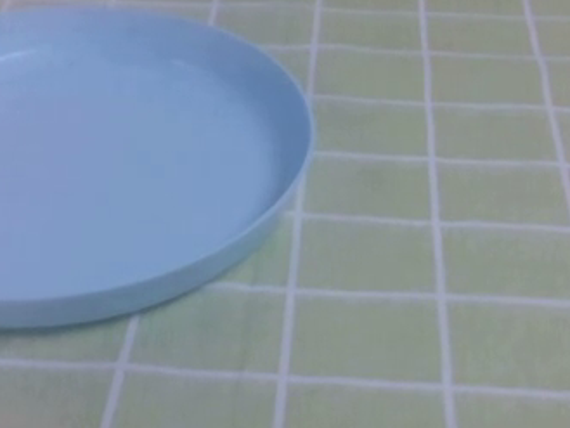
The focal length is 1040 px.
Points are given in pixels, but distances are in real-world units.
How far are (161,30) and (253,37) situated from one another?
1.85 inches

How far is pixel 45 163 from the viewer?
377 millimetres

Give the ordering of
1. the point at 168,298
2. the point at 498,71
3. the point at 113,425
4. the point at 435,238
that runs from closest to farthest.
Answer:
the point at 113,425 < the point at 168,298 < the point at 435,238 < the point at 498,71

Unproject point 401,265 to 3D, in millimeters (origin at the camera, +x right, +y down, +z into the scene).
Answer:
(38, 17, 345)

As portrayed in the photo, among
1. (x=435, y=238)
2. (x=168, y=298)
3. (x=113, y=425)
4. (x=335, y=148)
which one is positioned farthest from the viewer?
(x=335, y=148)

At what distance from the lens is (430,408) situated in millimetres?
296

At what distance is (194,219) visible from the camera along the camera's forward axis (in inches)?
13.95

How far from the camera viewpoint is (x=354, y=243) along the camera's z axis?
1.158 feet

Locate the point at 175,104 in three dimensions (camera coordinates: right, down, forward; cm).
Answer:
(-4.2, -4.2, 40.7)

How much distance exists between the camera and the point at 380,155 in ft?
1.291

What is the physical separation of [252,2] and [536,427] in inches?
10.30

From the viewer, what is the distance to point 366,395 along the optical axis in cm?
29.9

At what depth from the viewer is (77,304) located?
12.02 inches

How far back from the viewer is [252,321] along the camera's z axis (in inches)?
12.66

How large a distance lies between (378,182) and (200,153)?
6.6 cm

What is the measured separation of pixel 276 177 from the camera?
14.49 inches

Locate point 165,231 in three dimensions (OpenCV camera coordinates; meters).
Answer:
(-0.040, 0.006, 0.349)

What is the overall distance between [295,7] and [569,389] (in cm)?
24.1

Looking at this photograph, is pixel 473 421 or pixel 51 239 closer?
pixel 473 421

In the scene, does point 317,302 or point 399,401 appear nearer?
point 399,401

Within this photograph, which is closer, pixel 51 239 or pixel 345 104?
pixel 51 239

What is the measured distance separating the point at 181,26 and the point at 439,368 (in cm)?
19.1

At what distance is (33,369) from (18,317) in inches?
0.63
